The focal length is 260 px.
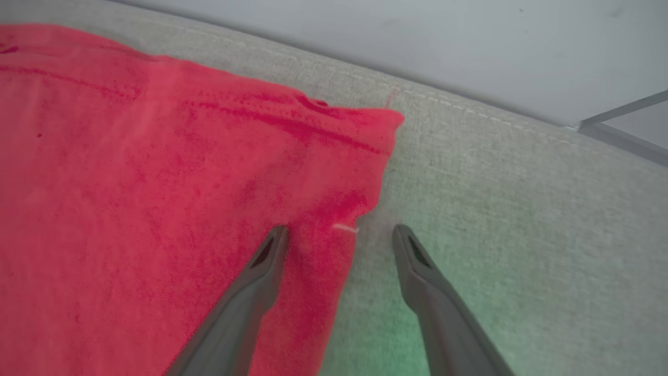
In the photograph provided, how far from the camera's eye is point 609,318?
0.13 meters

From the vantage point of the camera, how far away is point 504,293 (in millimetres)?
122

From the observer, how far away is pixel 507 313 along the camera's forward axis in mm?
123

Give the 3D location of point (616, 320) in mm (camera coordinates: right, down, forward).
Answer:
(150, 70, 127)

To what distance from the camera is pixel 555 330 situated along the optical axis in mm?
122

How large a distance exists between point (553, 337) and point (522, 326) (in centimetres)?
1.8

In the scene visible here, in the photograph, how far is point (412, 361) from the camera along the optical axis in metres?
0.12

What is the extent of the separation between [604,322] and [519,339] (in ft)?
0.17

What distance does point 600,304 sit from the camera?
0.13 metres

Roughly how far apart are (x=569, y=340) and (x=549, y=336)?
0.01 meters

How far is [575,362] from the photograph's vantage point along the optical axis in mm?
121

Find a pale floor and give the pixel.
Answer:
(469, 42)

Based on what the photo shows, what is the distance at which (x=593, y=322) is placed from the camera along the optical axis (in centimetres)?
12.5

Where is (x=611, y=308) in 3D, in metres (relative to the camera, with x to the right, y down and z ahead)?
(0.148, 0.064, 0.128)
